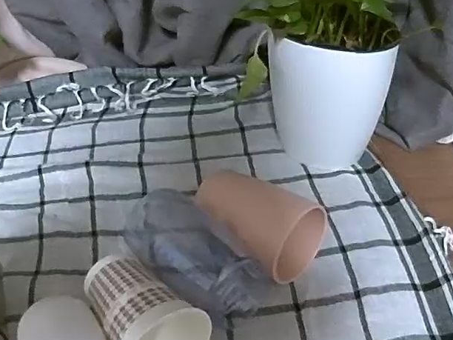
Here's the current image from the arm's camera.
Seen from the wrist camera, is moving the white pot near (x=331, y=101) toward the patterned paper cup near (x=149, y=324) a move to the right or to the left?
left
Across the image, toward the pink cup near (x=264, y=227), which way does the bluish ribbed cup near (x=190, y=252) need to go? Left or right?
right
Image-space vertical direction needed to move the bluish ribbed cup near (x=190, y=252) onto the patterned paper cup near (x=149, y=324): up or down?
down
